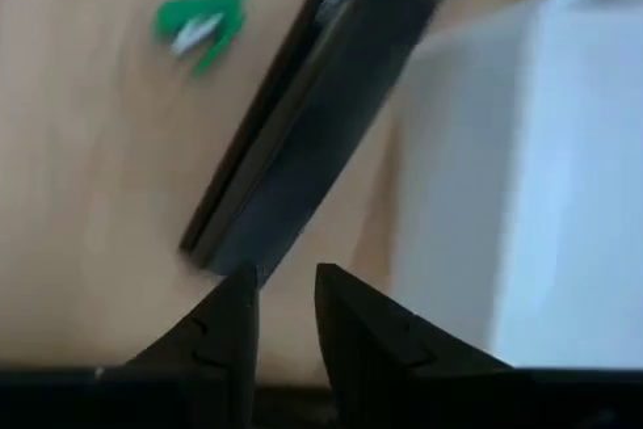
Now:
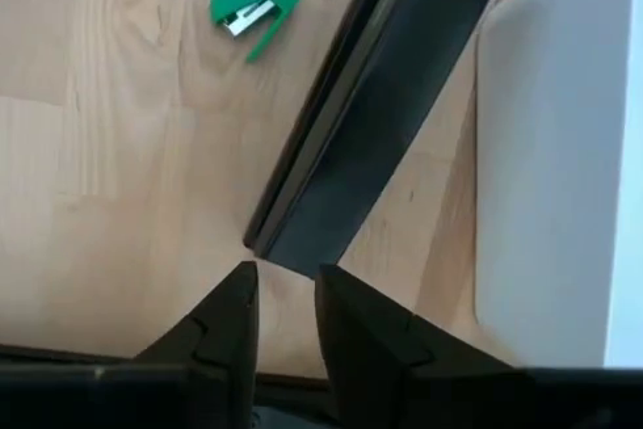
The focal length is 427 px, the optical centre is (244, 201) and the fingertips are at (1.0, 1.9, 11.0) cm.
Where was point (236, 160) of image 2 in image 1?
[172, 172]
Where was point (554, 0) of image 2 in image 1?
[466, 50]
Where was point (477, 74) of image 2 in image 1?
[396, 108]
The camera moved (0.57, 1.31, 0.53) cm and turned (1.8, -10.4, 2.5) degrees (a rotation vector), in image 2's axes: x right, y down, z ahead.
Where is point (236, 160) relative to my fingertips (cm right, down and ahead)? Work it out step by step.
Match in image 1: (172, 172)
Lens distortion: small
Corrected for the turn = (172, 172) rotated by (-1.8, 10.4, -2.5) degrees = (249, 187)
Shift in y = 187 - 160 = 27 px
Pixels from centre = 187 - 201 = -14 px
Depth = (focal length * move down - pixels from centre * move ahead) / shift = (427 * 1.31 - (-14) * 0.53) / 27 = (559.37 - (-7.42)) / 27 = 566.79 / 27 = 21.0 cm
Right of the camera = (x - centre x) * depth / focal length = (236 - 244) * 21.0 / 427 = -0.4 cm
Down from the camera = (y - centre y) * depth / focal length = (160 - 201) * 21.0 / 427 = -2.0 cm
Offset = (right, down, depth) - fingertips = (-0.4, -2.0, 21.0) - (1.0, 1.9, 11.0) = (-1.4, -3.9, 10.0) cm
Between the fingers? no
